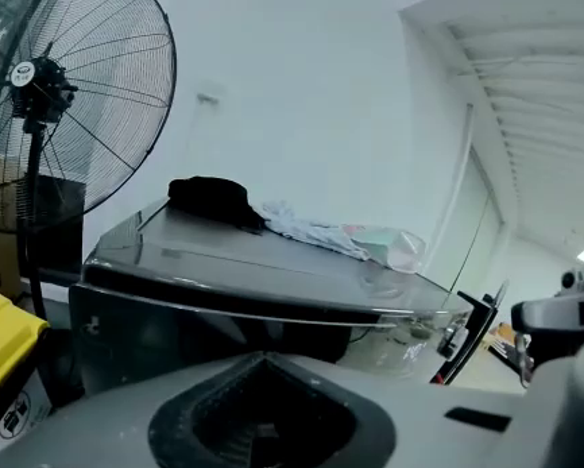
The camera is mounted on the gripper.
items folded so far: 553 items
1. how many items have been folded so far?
553 items have been folded so far.
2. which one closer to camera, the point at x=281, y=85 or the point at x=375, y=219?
The point at x=281, y=85.
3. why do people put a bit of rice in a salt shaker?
the rice soaks up moisture so the salt doesn't clump.
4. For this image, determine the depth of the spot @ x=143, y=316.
95 mm.
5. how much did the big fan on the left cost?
can't tell from a photo
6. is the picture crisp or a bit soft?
a bit soft and hazy
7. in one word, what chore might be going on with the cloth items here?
laundry
